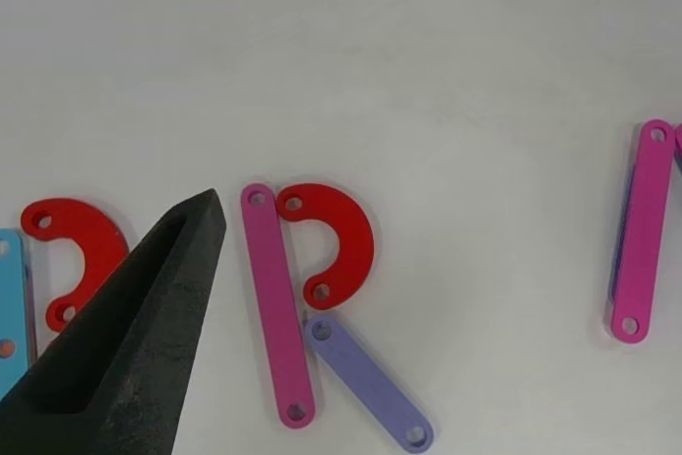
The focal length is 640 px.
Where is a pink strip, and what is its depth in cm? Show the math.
Pixel: (262, 228)
Opposite edges: (254, 184), (299, 427)
Span in the image = √((299 - 254)² + (427 - 184)²) = 247 px
Physical span ≈ 13.1 cm
Distance = focal length × physical span / span in the image = 640 × 13.1 / 247 = 33.9 cm
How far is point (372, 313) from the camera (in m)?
0.34
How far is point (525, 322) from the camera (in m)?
0.34
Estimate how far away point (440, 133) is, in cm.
37.1
